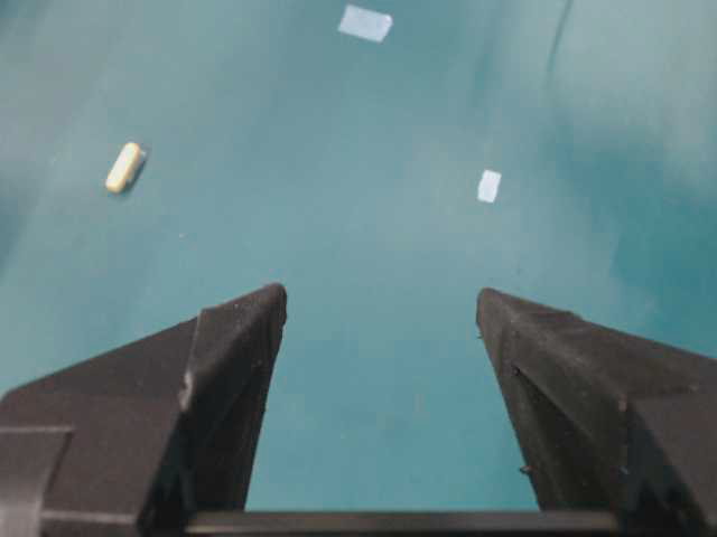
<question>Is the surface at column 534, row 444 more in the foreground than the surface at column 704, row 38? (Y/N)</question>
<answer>Y</answer>
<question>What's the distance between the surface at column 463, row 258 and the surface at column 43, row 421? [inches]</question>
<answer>12.5</answer>
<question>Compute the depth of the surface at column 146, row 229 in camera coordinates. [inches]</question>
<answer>13.4</answer>
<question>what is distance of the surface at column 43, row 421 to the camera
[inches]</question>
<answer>3.0</answer>
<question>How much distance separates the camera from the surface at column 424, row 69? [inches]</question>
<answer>16.4</answer>
